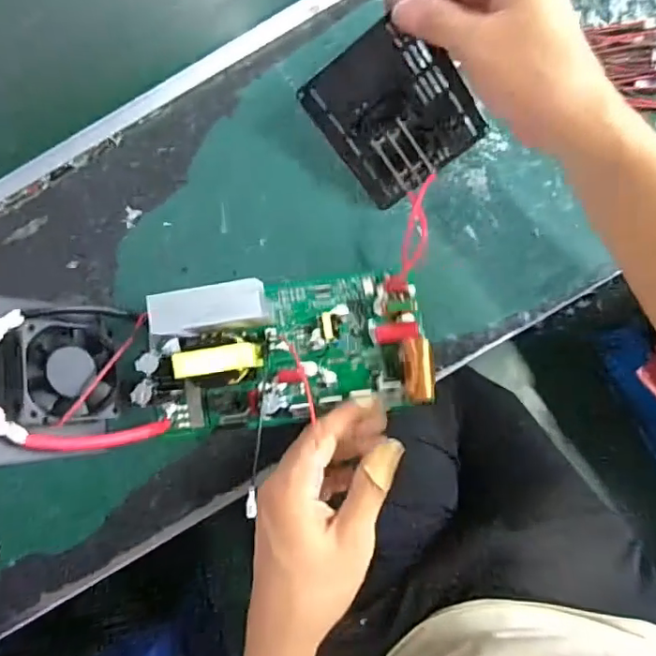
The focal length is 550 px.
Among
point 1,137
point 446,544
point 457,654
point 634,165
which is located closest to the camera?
point 634,165

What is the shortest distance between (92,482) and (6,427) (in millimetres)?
90

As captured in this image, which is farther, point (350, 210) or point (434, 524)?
point (434, 524)

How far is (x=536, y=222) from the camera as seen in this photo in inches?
15.07

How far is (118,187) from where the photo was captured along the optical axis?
1.321 ft

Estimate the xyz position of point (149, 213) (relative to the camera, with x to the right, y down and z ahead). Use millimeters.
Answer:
(-129, -83, 401)

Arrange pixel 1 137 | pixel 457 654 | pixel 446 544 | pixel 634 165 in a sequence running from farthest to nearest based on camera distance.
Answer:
pixel 1 137, pixel 446 544, pixel 457 654, pixel 634 165

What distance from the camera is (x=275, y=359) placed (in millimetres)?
375

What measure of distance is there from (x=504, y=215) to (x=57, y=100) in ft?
4.315

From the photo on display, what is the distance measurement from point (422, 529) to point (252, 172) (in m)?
0.322

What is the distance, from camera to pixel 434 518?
0.478 m

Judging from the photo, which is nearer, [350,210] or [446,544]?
[350,210]

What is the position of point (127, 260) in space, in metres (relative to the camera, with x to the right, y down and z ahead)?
(-0.144, -0.048, 0.399)

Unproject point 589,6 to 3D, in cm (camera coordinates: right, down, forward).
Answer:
(18.6, -22.9, 39.4)

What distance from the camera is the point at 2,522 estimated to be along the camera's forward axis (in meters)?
0.389

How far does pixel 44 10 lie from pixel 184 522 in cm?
131.8

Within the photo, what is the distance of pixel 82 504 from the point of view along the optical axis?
39.0cm

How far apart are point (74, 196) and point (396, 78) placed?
24.5 centimetres

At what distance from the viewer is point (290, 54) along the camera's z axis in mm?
403

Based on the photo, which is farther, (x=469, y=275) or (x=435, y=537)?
(x=435, y=537)

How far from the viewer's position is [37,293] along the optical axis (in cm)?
40.2

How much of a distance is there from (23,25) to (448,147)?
124.4 cm

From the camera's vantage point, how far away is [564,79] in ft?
0.879
